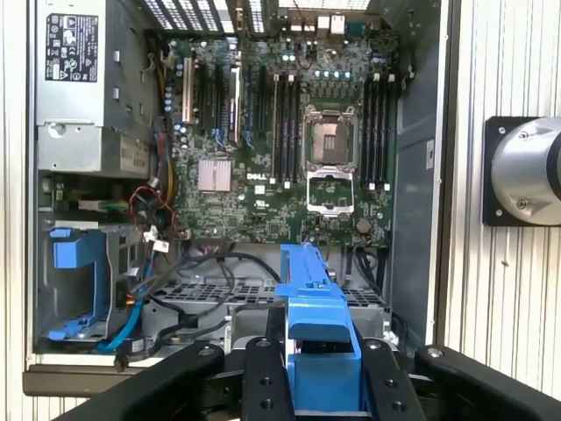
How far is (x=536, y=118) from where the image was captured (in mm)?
501

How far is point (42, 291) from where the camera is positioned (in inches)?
14.31

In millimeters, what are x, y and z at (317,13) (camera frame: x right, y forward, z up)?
(49, 452, 264)

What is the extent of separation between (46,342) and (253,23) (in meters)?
0.442

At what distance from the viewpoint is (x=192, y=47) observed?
0.474 metres

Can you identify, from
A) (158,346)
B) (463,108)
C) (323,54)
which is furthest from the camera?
(463,108)

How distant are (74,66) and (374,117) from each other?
0.366m

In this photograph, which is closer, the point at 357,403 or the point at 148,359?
the point at 357,403

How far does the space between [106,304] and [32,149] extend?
0.190 m

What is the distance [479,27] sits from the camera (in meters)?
0.503

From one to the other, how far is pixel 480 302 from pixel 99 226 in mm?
536

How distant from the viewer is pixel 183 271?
0.508 m

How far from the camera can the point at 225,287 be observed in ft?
1.624

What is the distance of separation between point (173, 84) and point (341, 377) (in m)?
0.472

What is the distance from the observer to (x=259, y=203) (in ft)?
1.618

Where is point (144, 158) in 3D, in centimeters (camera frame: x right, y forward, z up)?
(-17.5, 44.7, 7.4)

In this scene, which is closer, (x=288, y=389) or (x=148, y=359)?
(x=288, y=389)

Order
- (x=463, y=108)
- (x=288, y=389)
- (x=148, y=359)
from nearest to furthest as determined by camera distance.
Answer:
(x=288, y=389)
(x=148, y=359)
(x=463, y=108)

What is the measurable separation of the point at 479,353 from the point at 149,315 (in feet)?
1.591

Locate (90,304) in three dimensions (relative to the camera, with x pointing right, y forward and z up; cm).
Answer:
(-24.6, 44.7, -11.6)

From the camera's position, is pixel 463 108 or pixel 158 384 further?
pixel 463 108

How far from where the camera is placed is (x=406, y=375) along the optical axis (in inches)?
3.79

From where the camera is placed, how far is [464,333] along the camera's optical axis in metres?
0.526
